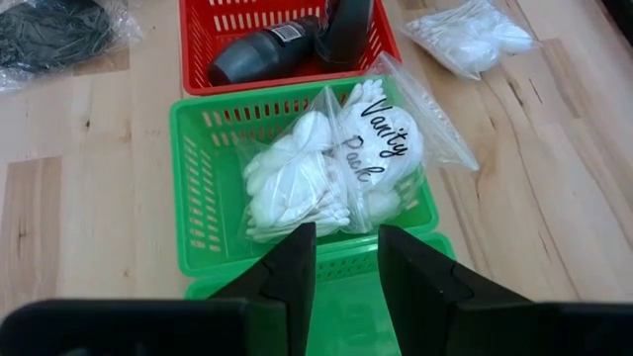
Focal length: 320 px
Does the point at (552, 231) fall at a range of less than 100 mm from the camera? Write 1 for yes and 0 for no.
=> 0
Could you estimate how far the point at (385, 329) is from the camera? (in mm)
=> It's 221 mm away.
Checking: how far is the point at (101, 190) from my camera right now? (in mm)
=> Roughly 243 mm.
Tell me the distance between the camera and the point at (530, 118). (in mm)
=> The point at (530, 118) sits about 291 mm away.
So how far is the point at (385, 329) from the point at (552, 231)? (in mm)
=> Just about 158 mm.
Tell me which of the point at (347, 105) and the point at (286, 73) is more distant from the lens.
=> I'd go with the point at (286, 73).
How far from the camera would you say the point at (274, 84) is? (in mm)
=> Looks like 217 mm.
